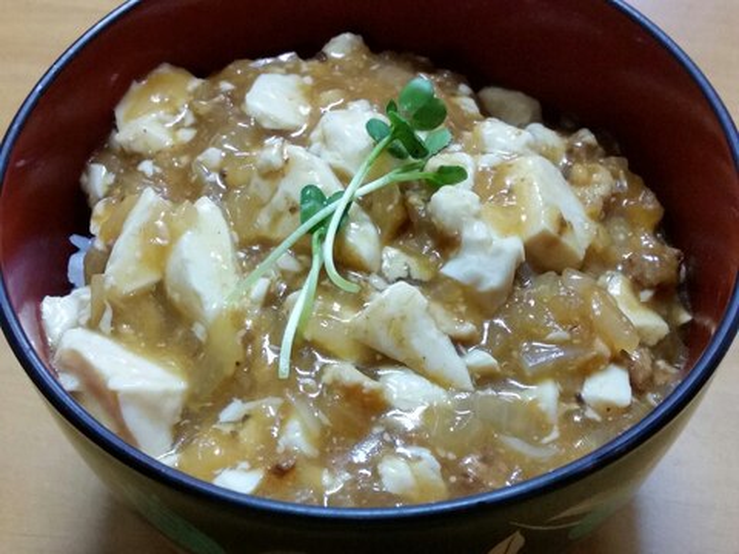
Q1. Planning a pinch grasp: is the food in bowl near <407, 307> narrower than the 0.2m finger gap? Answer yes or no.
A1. Yes.

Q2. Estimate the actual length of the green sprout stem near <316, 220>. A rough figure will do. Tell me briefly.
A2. 0.04m, roughly.

